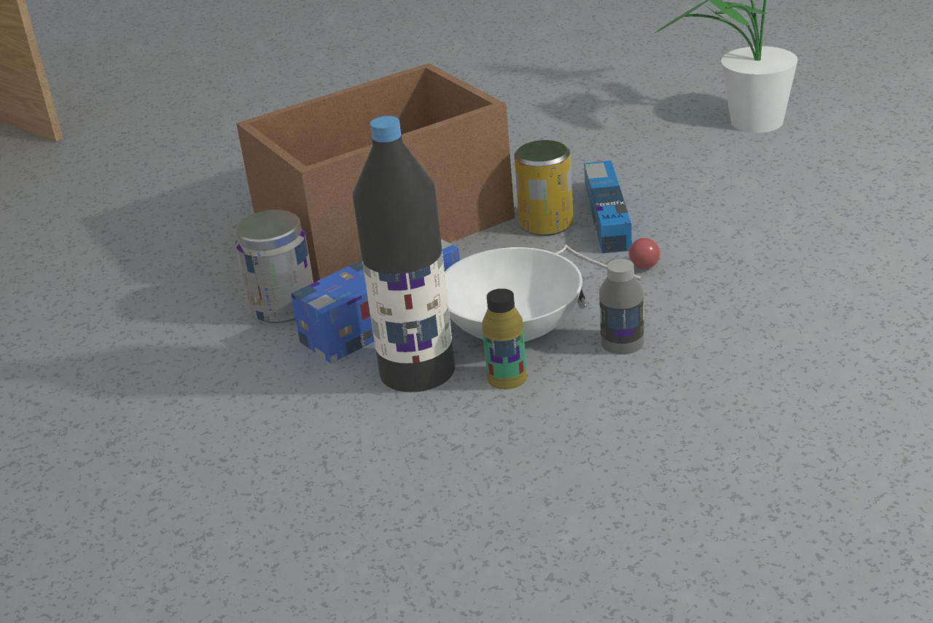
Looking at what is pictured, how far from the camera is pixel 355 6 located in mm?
2603

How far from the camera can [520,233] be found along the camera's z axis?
1744mm

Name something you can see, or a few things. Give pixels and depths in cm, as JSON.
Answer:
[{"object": "bottle", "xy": [621, 309], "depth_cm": 144.9}]

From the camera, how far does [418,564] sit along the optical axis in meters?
1.218

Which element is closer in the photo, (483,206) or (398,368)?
(398,368)

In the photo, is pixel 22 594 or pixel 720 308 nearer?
pixel 22 594

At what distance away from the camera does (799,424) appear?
134.6 centimetres

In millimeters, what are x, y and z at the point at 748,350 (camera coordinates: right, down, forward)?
(321, 44, 1466)

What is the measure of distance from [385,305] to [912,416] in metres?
0.567

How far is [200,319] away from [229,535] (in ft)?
1.388

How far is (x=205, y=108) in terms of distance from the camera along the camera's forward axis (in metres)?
2.218

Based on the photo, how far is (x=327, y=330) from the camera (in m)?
1.494

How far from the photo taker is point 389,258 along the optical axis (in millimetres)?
1363

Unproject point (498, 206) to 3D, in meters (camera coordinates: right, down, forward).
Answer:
(0.044, -0.144, 1.759)

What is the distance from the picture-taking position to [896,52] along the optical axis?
2.162m

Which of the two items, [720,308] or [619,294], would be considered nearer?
[619,294]

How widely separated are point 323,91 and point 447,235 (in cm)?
61.7

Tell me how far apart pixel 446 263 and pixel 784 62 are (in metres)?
0.671
